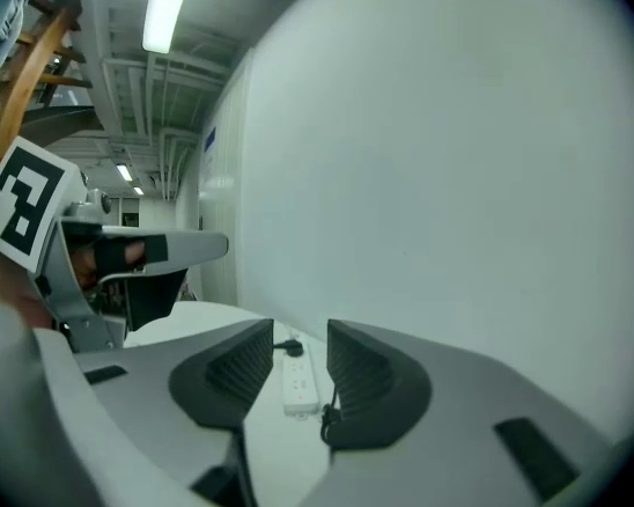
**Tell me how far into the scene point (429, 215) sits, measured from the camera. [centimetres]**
26.0

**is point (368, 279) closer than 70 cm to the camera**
Yes

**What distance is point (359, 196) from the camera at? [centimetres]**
35.0

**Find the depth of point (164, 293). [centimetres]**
11.8

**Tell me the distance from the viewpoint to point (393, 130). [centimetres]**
27.8

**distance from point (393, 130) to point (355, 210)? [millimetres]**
178

